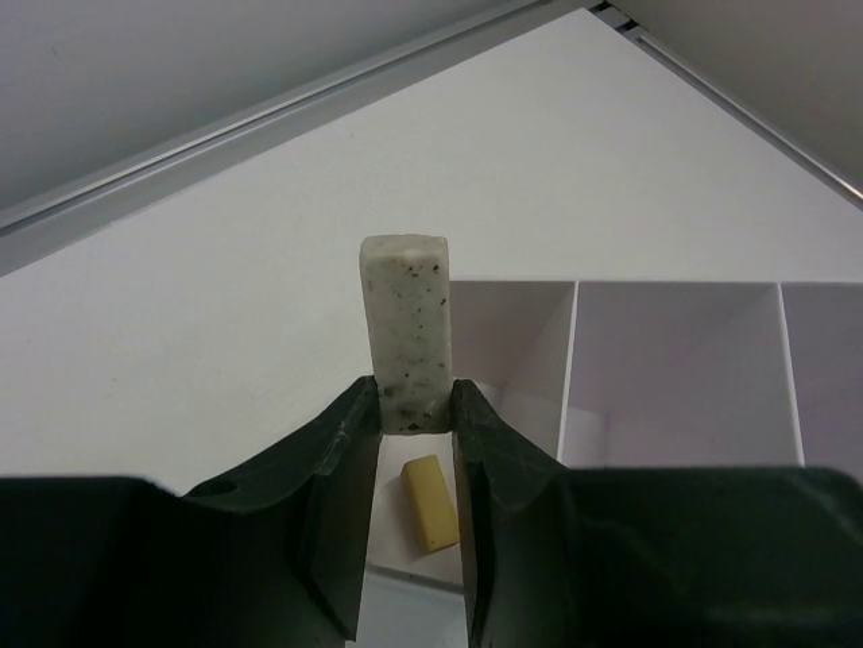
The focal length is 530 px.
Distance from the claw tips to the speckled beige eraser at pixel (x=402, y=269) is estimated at 4.5 centimetres.
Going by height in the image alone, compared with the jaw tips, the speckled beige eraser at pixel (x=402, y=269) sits higher.
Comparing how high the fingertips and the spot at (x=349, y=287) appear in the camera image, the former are lower.
